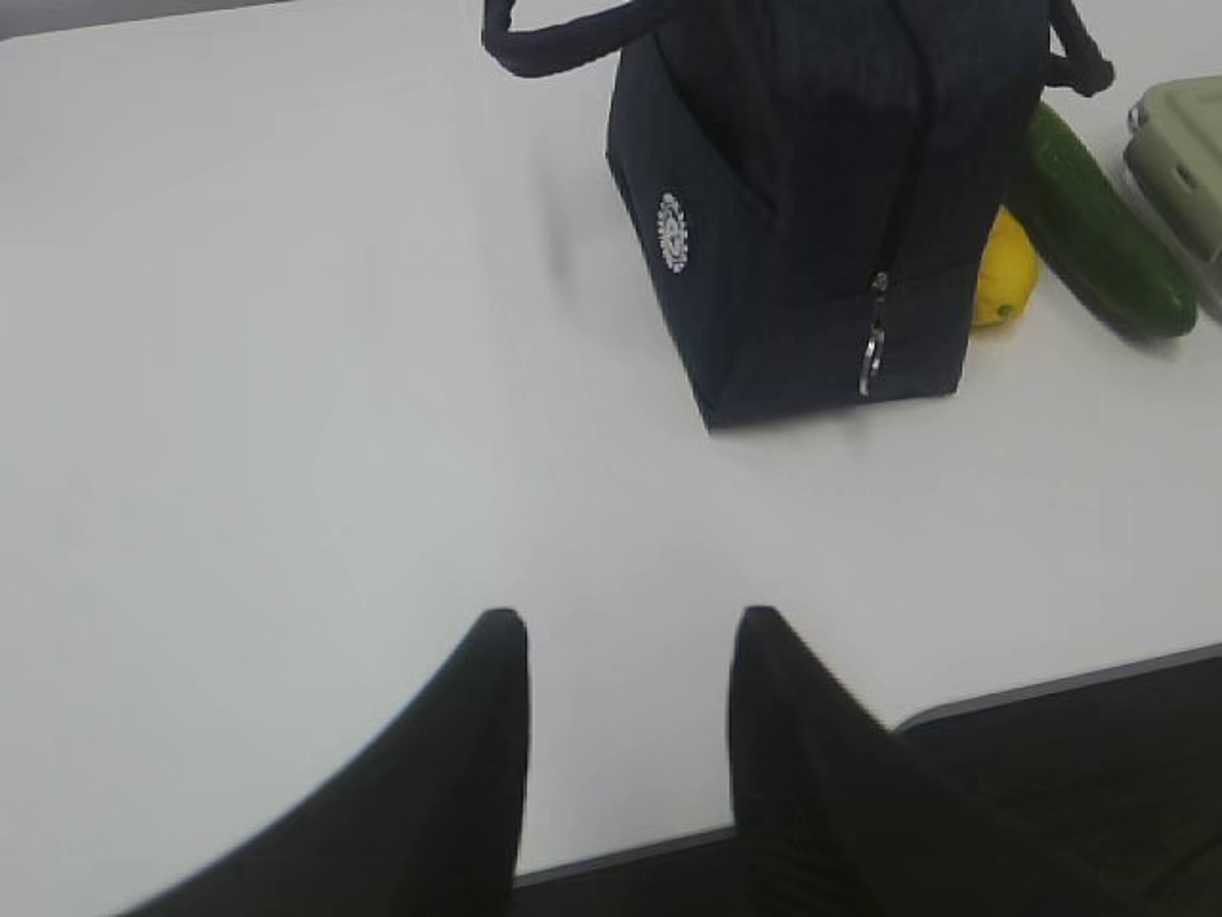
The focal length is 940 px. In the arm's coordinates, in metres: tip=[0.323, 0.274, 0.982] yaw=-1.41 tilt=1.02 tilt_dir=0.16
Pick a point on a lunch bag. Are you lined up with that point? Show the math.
Lunch bag: at (821, 213)
Spot straight below the gripper: below the picture
Gap right in the picture: about 0.073 m
Gap up in the picture: about 0.227 m
Picture right, in the arm's axes = (cos(yaw), sin(yaw)) = (cos(-1.41), sin(-1.41)) = (0.160, -0.987)
Picture up, in the arm's axes = (-sin(yaw), cos(yaw)) = (0.987, 0.160)
Move = gap right * picture right + gap up * picture up = 0.073 * (0.160, -0.987) + 0.227 * (0.987, 0.160) = (0.236, -0.036) m
New position = tip + move = (0.323, 0.274) + (0.236, -0.036) = (0.559, 0.238) m
Distance to move = sqrt(0.236^2 + (-0.036)^2) = 0.239 m
Lined up (within 0.02 m)? 0.239 >= 0.02, so no
